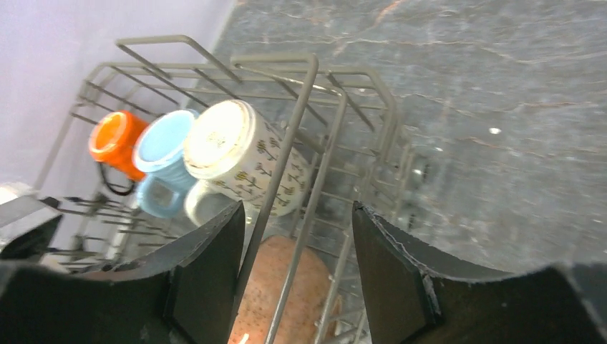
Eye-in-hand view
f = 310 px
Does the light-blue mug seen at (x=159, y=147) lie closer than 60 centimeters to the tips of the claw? yes
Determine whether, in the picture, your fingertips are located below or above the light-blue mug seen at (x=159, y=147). below
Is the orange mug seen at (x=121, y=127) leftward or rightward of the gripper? left
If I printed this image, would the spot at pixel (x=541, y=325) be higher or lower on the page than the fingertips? lower
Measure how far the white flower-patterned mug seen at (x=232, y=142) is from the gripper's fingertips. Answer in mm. 136 millimeters
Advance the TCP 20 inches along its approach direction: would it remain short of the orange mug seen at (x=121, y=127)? no
